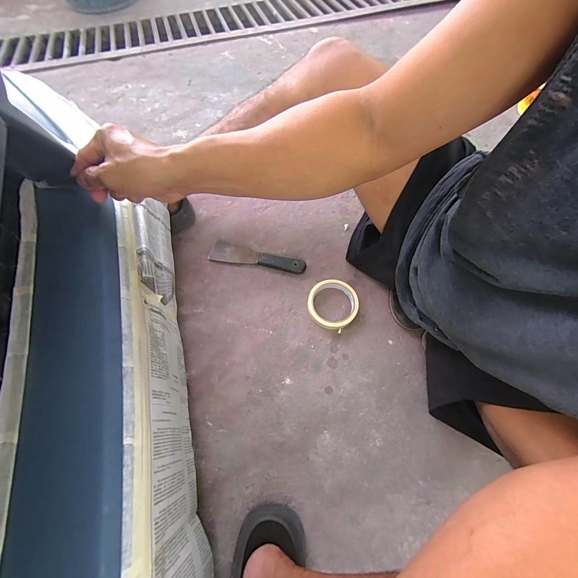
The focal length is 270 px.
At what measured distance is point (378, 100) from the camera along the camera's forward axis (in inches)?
9.82

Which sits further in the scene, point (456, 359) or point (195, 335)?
point (195, 335)

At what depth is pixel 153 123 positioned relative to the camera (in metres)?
0.730

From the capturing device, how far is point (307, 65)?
0.389 meters

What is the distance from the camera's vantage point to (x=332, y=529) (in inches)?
15.03

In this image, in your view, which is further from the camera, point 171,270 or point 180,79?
point 180,79

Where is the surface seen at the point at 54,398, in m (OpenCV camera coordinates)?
(-0.213, 0.099, 0.247)

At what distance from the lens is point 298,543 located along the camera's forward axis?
342mm

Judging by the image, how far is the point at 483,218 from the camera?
0.259 m

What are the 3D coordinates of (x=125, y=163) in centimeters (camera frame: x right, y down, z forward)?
(-16.7, -12.8, 27.8)

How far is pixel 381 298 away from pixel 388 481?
29.5 centimetres

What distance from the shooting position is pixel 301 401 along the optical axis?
1.482 feet

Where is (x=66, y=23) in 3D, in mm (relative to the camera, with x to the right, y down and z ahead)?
(-801, -954, 981)

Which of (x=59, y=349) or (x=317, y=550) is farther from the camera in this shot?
(x=317, y=550)

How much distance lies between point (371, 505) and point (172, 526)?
275mm

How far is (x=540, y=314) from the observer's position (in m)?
0.248

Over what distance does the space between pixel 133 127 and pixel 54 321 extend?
675mm

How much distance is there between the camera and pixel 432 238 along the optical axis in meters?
0.378

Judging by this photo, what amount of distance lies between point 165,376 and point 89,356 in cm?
8.6

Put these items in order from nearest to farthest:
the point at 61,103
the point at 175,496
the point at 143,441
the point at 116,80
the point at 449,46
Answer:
the point at 449,46
the point at 143,441
the point at 175,496
the point at 61,103
the point at 116,80

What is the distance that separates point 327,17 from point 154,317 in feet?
3.948

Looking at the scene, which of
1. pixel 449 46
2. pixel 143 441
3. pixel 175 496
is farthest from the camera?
pixel 175 496

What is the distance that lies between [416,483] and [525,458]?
0.175 meters
